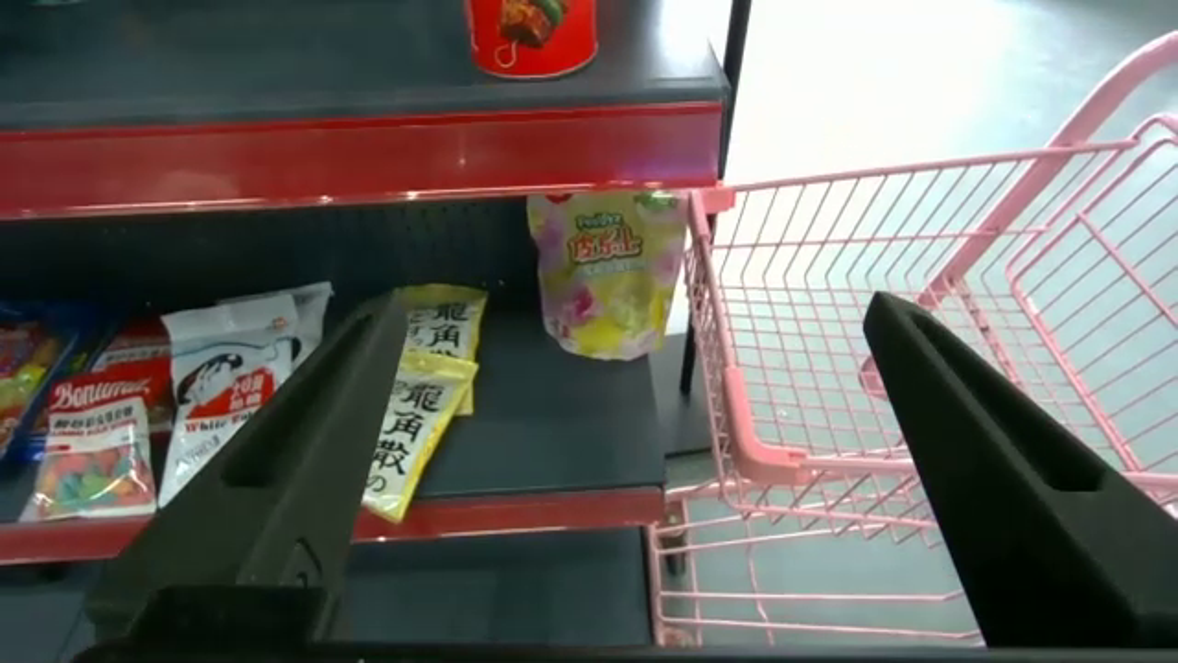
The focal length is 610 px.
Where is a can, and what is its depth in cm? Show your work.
Position in the image: (534, 35)
Edge pixels: (472, 39), (595, 39)
Apparent span = 595 - 472 = 123 px
Physical span ≈ 5.9 cm
Distance from the camera = focal length × physical span / apparent span = 610 × 5.9 / 123 = 29.3 cm
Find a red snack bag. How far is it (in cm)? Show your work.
Position in the image: (96, 485)
Edge pixels: (88, 517), (102, 372)
Apparent span = √((102 - 88)² + (517 - 372)²) = 146 px
Physical span ≈ 15.4 cm
Distance from the camera = focal length × physical span / apparent span = 610 × 15.4 / 146 = 64.3 cm
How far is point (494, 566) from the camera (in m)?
0.95
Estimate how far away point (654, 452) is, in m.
0.64
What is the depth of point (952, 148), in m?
2.08
